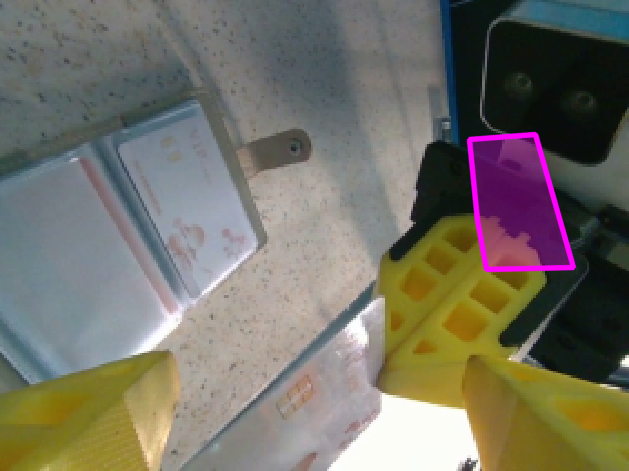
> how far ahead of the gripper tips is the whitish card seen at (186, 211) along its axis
11.3 centimetres from the fingertips.
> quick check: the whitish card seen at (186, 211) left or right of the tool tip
Left for the whitish card seen at (186, 211).
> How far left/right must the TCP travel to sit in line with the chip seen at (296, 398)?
Around 0.5 centimetres to the left.
